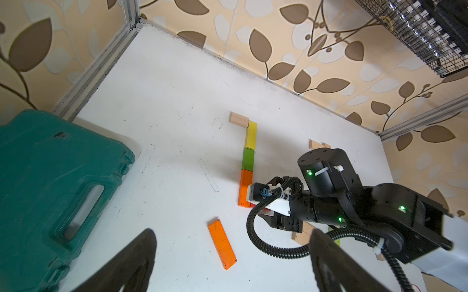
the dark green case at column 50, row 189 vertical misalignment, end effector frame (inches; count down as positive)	3.3
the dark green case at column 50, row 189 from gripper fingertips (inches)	12.8
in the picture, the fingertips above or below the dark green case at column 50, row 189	below
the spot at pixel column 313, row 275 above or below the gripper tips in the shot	below
